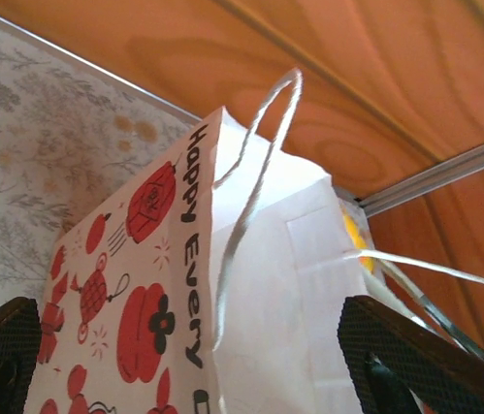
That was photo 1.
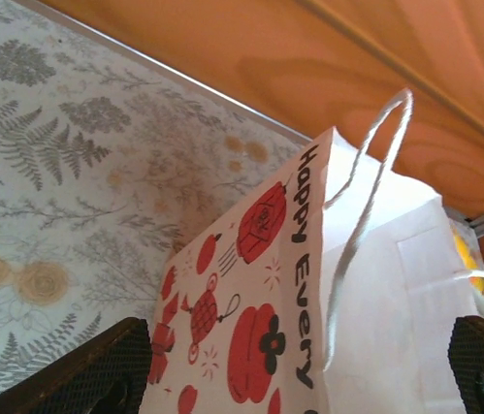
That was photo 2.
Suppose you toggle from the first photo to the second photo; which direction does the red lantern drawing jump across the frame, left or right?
right
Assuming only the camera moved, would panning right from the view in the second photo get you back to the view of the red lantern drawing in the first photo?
yes
